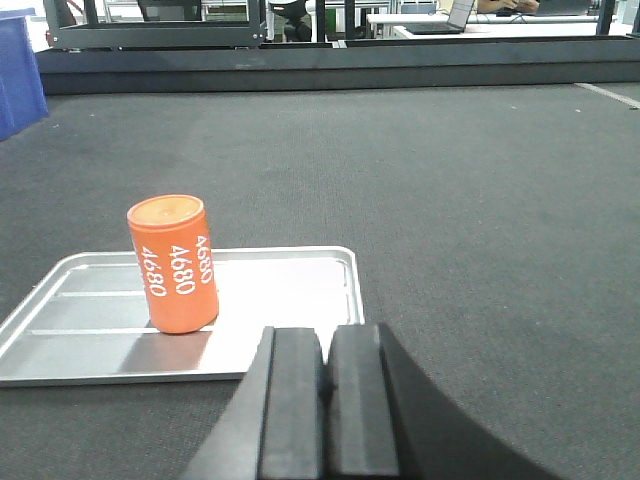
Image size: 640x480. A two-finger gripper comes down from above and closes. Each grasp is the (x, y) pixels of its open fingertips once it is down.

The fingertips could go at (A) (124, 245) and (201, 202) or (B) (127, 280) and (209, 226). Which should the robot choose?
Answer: B

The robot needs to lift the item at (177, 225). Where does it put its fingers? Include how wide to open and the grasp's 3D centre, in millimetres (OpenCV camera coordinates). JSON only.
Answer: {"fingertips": [[118, 261], [225, 241]], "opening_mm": 67, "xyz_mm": [-96, 18, 321]}

